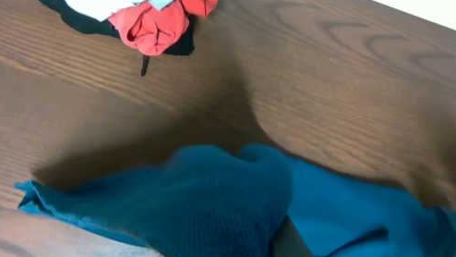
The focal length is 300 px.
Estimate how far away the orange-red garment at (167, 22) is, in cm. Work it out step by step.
True size ≈ 13.9 cm
Endpoints: (121, 38), (213, 7)
Size in the image = √((213 - 121)² + (38 - 7)²) = 97 px
Depth = focal length · true size / size in the image = 300 · 13.9 / 97 = 43.0 cm
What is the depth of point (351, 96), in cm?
55.0
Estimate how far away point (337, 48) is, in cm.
57.4
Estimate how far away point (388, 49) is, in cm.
59.5
